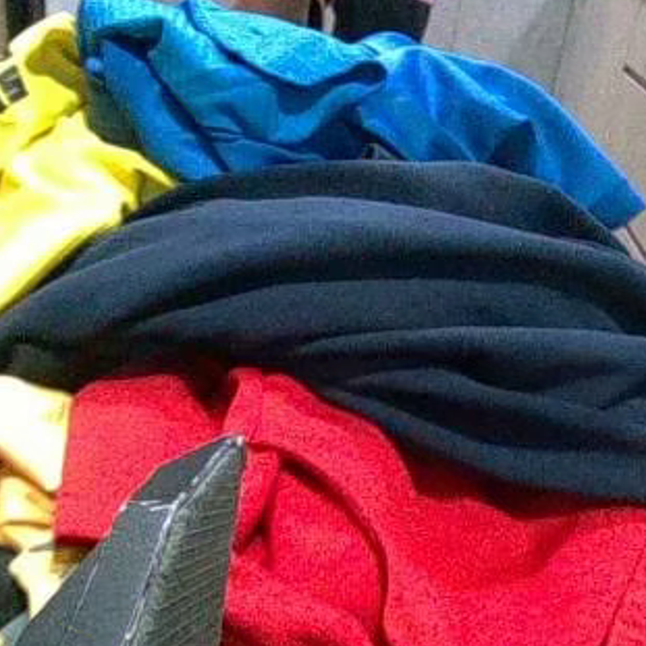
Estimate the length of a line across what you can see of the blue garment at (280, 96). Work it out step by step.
True size ≈ 25.6 cm
Edges: (87, 75), (583, 131)
Apparent size = √((583 − 87)² + (131 − 75)²) = 499 px
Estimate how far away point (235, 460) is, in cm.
10.7
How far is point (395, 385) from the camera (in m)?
0.30
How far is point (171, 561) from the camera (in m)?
0.08
